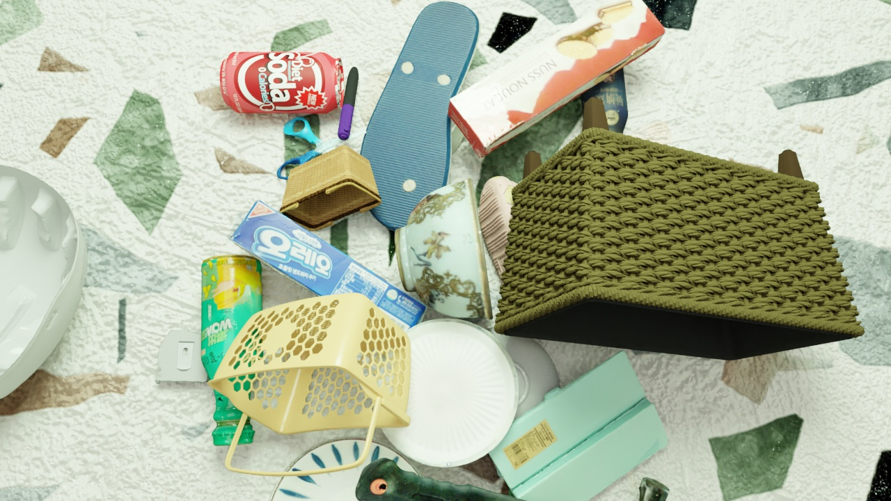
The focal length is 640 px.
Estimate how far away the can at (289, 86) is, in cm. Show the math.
Edge pixels: (219, 80), (344, 81)
Real size ≈ 15.6 cm
Apparent size = sqrt((344 - 219)^2 + (81 - 80)^2) = 125 px
Depth = focal length * real size / apparent size = 640 * 15.6 / 125 = 79.9 cm
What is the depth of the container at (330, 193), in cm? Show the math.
Edge pixels: (279, 210), (372, 172)
Real size ≈ 11.9 cm
Apparent size = sqrt((372 - 279)^2 + (210 - 172)^2) = 100 px
Depth = focal length * real size / apparent size = 640 * 11.9 / 100 = 76.2 cm
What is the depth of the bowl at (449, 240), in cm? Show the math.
Edge pixels: (446, 185), (464, 319)
Real size ≈ 15.1 cm
Apparent size = sqrt((464 - 446)^2 + (319 - 185)^2) = 135 px
Depth = focal length * real size / apparent size = 640 * 15.1 / 135 = 71.6 cm
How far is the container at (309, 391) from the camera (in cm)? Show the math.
Edge pixels: (208, 382), (410, 381)
Real size ≈ 20.4 cm
Apparent size = sqrt((410 - 208)^2 + (382 - 381)^2) = 202 px
Depth = focal length * real size / apparent size = 640 * 20.4 / 202 = 64.6 cm
